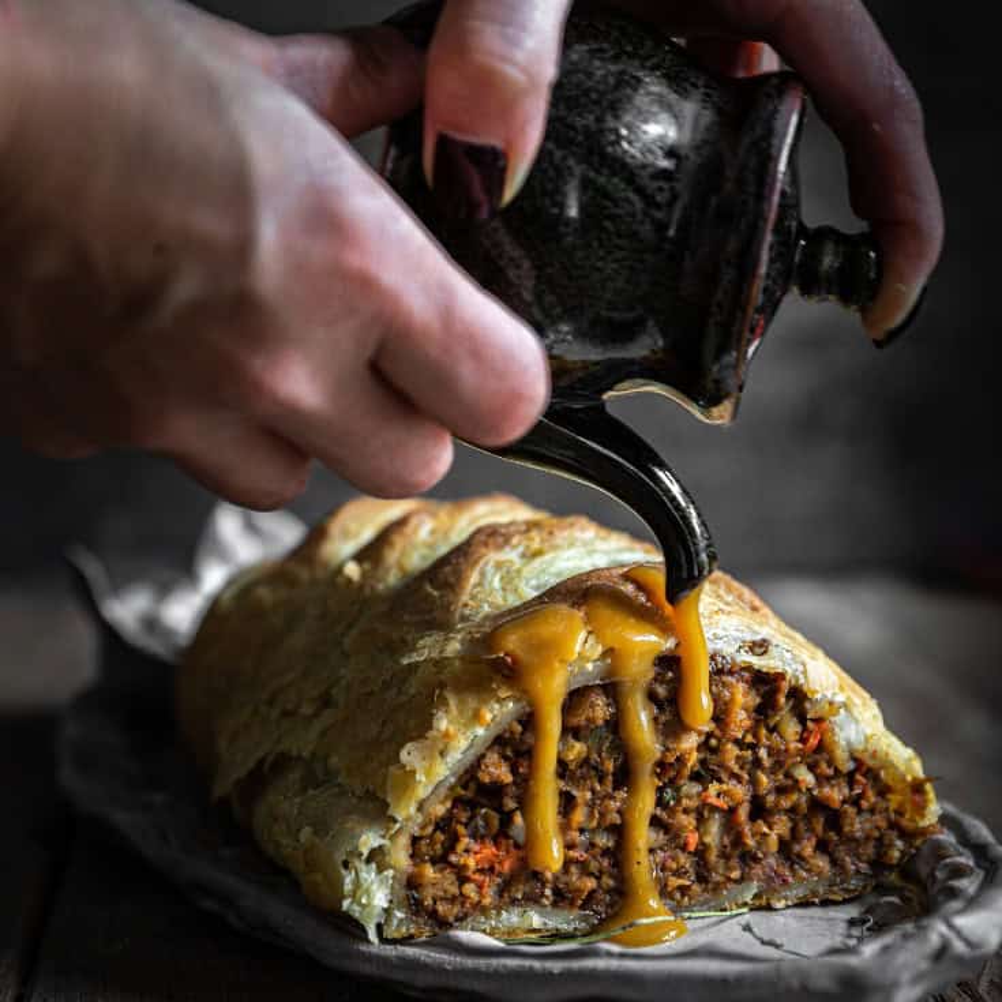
[request] What is the distance between the camera and the food on plate in millimeters? Number only.
[reply] 441
[request] The ground meat filling at pixel (698, 817) is how far from the camera in millimeters? Number only.
[reply] 464
